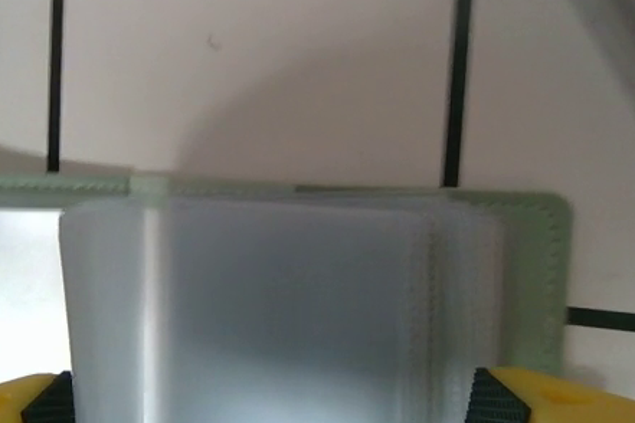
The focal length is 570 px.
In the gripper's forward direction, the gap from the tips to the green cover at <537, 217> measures 3.8 centimeters.
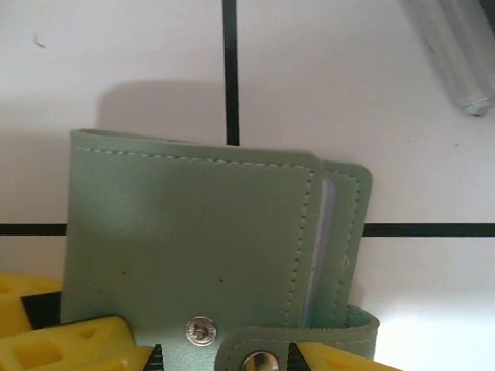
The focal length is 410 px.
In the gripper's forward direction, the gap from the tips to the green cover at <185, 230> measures 2.3 centimeters.
